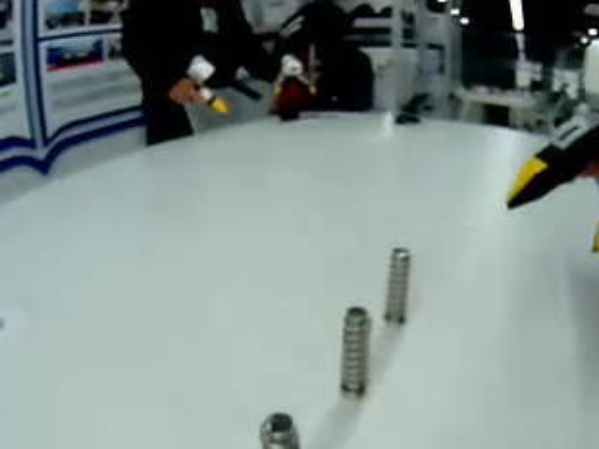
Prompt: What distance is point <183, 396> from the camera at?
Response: 0.232 m.

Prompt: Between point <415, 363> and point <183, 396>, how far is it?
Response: 0.152 m.

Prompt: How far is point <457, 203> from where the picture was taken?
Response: 0.554 m.

